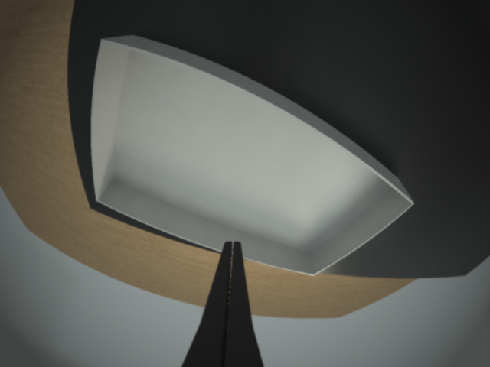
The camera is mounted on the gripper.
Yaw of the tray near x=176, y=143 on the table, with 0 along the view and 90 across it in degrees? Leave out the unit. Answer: 68
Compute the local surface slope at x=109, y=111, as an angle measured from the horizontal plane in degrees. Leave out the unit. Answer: 90
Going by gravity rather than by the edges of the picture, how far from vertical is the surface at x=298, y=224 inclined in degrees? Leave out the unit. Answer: 90
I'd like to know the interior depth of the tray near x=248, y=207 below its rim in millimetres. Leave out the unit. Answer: 43
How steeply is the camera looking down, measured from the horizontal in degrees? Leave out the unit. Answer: 49
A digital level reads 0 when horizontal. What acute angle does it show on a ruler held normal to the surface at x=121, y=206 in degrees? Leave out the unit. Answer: 1
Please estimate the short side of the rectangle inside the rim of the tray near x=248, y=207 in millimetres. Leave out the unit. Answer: 186
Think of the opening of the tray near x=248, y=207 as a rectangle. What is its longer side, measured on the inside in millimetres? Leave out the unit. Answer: 332
